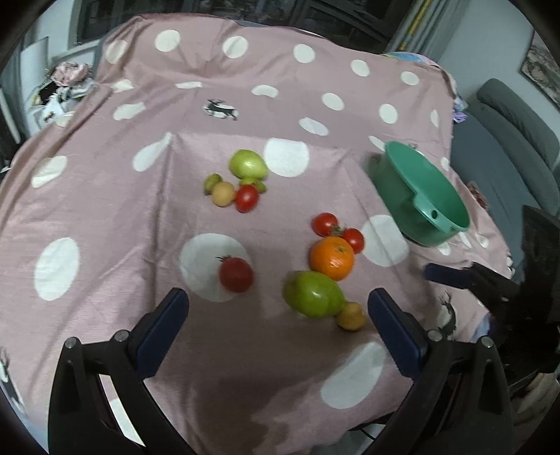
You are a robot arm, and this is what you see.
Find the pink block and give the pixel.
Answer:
I can't see the pink block here.
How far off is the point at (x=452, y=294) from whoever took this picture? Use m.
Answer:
Approximately 0.247 m
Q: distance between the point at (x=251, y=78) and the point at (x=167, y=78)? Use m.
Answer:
Approximately 0.227 m
